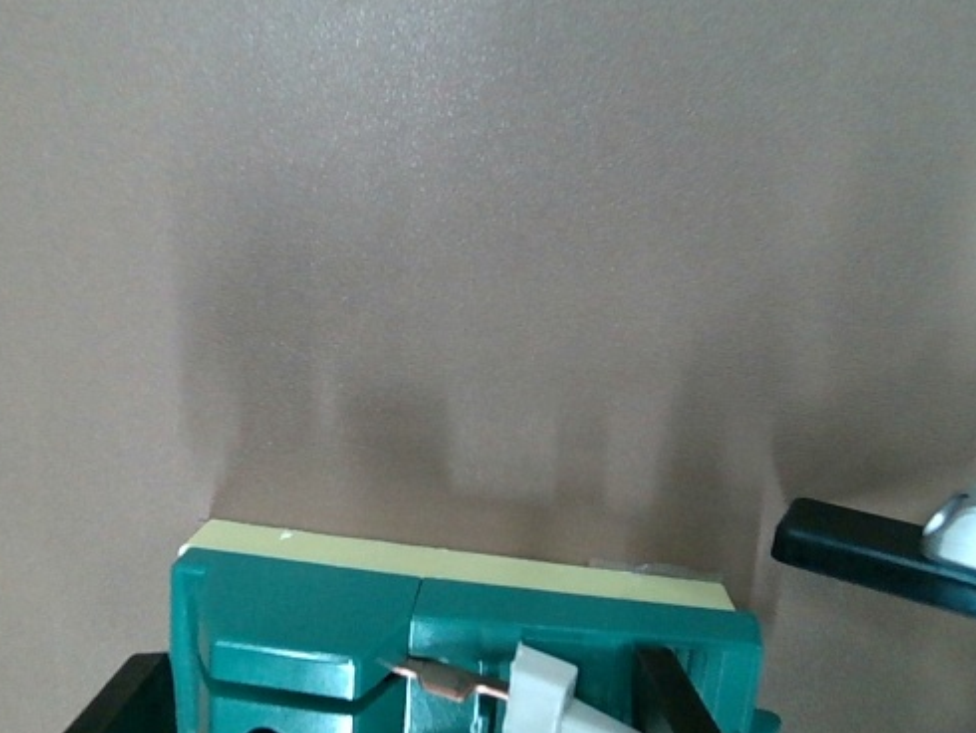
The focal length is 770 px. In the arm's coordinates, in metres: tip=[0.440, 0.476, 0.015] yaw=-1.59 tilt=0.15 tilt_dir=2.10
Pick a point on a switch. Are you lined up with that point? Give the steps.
Switch: pixel (287, 686)
Going straight down, the gripper lands at: (402, 662)
Error right in the picture ≈ -0.013 m
Error up in the picture ≈ 0.014 m, ignoring height (the point only appears below the landing spot because of the viewpoint)
Picture right, in the arm's axes = (cos(yaw), sin(yaw)) = (cos(-1.59), sin(-1.59)) = (-0.019, -1.000)
Picture up, in the arm's axes = (-sin(yaw), cos(yaw)) = (1.000, -0.019)
Move = error right × picture right + error up × picture up = -0.013 × (-0.019, -1.000) + 0.014 × (1.000, -0.019) = (0.014, 0.013) m
Target = tip + move = (0.440, 0.476) + (0.014, 0.013) = (0.454, 0.489) m
Length of the move = √(0.014² + 0.013²) = 0.019 m
Lined up (within 0.02 m)? 0.019 < 0.02, so yes
